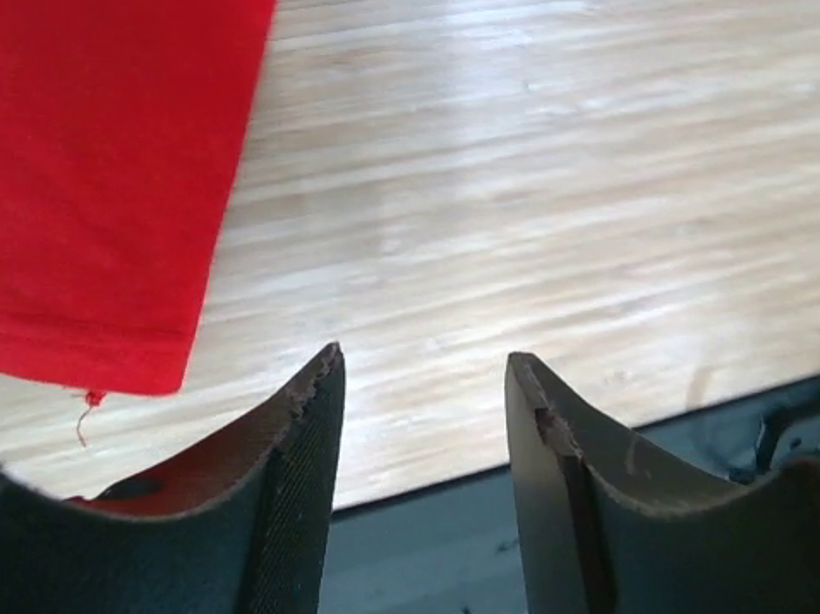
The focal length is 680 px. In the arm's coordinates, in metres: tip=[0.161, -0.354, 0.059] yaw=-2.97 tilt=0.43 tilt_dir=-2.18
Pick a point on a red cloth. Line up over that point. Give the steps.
Red cloth: at (83, 9)
Going straight down, the gripper lands at: (377, 255)
Gap right in the picture ≈ -0.057 m
Gap up in the picture ≈ 0.069 m
Picture right, in the arm's axes = (cos(yaw), sin(yaw)) = (cos(-2.97), sin(-2.97)) = (-0.985, -0.171)
Picture up, in the arm's axes = (-sin(yaw), cos(yaw)) = (0.171, -0.985)
Move = gap right * picture right + gap up * picture up = -0.057 * (-0.985, -0.171) + 0.069 * (0.171, -0.985) = (0.068, -0.058) m
Goal = tip + move = (0.161, -0.354) + (0.068, -0.058) = (0.229, -0.412) m
Length of the move = sqrt(0.068^2 + (-0.058)^2) = 0.089 m
Lined up to begin with (within 0.02 m)? 0.089 >= 0.02, so no
